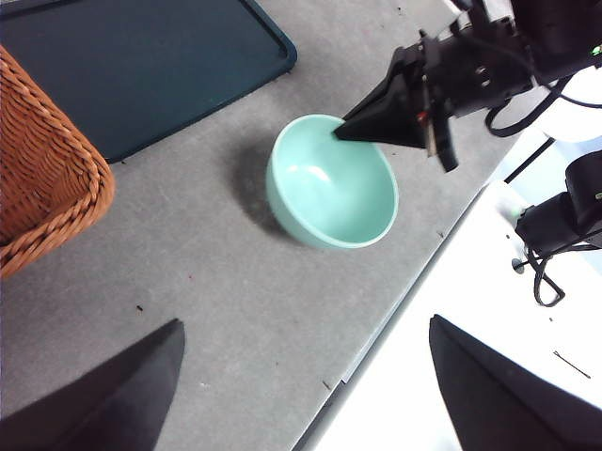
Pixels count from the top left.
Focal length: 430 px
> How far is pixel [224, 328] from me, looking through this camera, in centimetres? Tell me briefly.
The z-distance from the camera to pixel [224, 328] is 33.3cm.
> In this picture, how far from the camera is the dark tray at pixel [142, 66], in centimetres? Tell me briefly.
The depth at the dark tray at pixel [142, 66] is 38.9cm.
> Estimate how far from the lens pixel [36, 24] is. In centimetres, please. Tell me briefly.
Measured from the camera, pixel [36, 24] is 36.0cm away.
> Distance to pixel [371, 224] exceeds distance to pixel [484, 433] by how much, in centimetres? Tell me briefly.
With pixel [484, 433] set to zero depth, pixel [371, 224] sits at 28.8cm.
